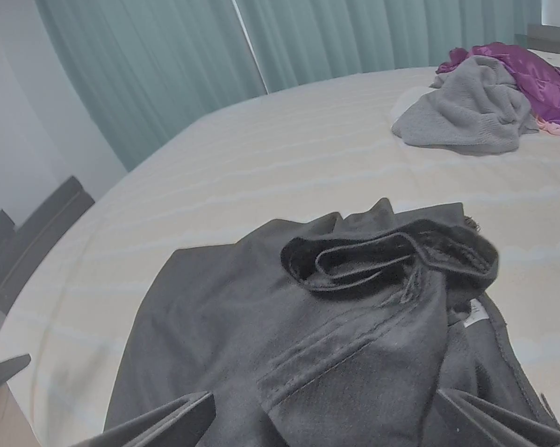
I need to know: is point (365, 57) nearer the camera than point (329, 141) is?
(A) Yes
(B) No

(B)

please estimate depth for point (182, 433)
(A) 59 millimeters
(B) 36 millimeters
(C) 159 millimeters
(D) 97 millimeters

(A)

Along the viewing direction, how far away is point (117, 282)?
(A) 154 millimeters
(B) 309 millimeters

(B)

